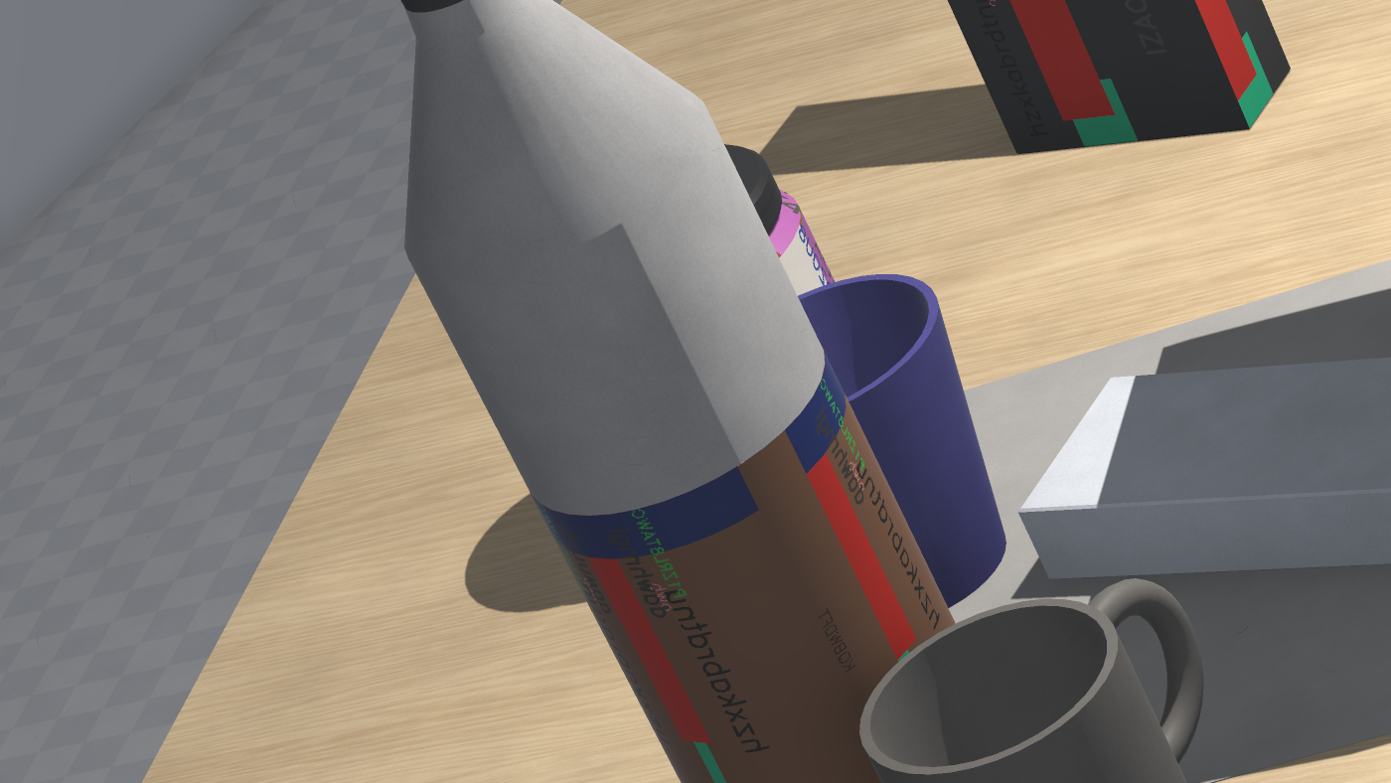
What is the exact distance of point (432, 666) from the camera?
1.673 m

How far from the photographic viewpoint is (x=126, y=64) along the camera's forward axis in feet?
14.298

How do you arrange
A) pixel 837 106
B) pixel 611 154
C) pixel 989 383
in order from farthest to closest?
pixel 837 106 > pixel 989 383 > pixel 611 154

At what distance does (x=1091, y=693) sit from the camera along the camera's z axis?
52.85 inches

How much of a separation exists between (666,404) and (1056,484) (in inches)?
9.12

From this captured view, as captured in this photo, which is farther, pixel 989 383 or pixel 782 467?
pixel 989 383

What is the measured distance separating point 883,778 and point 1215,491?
0.630ft

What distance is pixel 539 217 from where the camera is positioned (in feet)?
4.355

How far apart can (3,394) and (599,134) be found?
8.952ft

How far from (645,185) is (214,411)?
2.519 metres

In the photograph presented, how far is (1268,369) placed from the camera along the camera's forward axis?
155.4 cm

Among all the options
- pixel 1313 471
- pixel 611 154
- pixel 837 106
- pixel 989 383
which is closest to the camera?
pixel 611 154

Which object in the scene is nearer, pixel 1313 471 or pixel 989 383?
pixel 1313 471

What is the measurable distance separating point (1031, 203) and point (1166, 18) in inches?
3.23

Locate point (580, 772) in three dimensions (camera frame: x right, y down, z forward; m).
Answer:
(-0.035, 0.116, 1.579)

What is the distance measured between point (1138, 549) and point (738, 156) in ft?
0.666

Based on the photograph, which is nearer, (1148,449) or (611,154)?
(611,154)

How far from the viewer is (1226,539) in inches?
59.51

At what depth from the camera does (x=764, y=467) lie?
136.5 cm

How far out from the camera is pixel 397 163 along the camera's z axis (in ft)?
13.341

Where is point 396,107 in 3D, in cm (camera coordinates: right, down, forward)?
(-23.9, -22.7, 416.0)

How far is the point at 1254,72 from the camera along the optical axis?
5.750ft

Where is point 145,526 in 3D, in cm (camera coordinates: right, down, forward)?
(-39.3, 9.6, 371.4)
